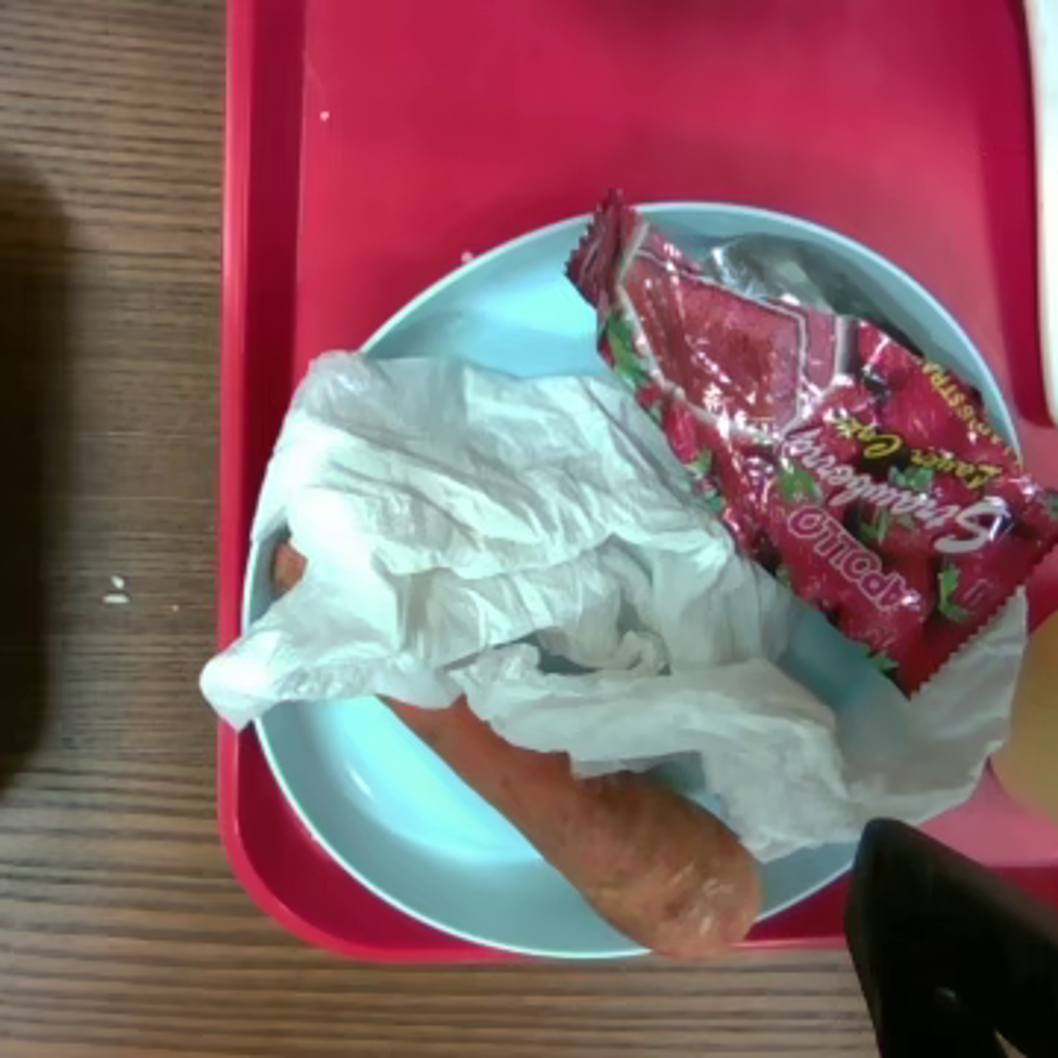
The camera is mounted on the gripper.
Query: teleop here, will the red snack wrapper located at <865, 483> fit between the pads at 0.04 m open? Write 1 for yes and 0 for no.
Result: 0
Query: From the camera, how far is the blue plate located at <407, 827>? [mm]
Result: Maybe 242 mm.
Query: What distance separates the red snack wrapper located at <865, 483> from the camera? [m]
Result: The camera is 0.214 m from the red snack wrapper located at <865, 483>.
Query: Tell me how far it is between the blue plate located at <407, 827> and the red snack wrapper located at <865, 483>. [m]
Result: 0.137 m
